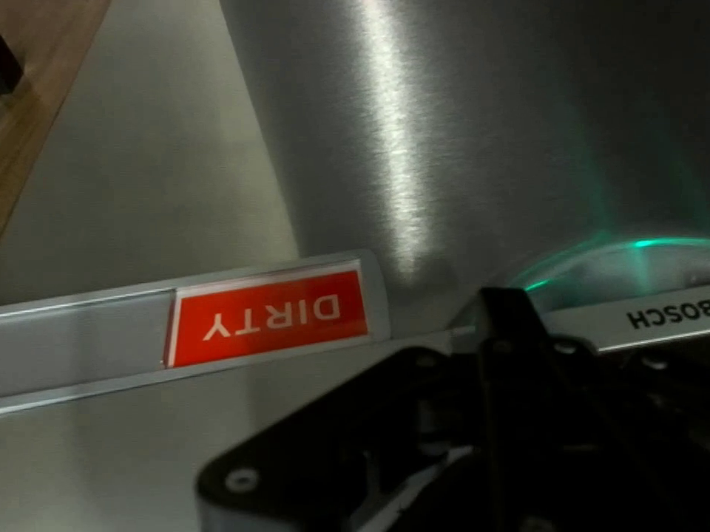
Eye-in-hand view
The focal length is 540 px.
How far away from the viewer does the BOSCH lettering seen at column 673, row 315 sit?
19.2 centimeters
How far away does the red DIRTY sign seen at column 268, row 318 sit from the point where this was shot?
22.4 centimeters
Could you check which is nearer to the camera, pixel column 307, row 384 or pixel column 182, row 208?
pixel column 307, row 384
If I'm looking through this camera, how far away is pixel column 196, row 201?
28.8 centimeters
Please tell me the depth of pixel column 50, row 485 as seen from the camera.
18.5 centimeters
Does pixel column 629, row 41 lie beyond 90 centimeters of the camera?
no
How far is pixel column 307, row 384 from the red DIRTY sign seen at column 268, row 318?
4.2 centimeters
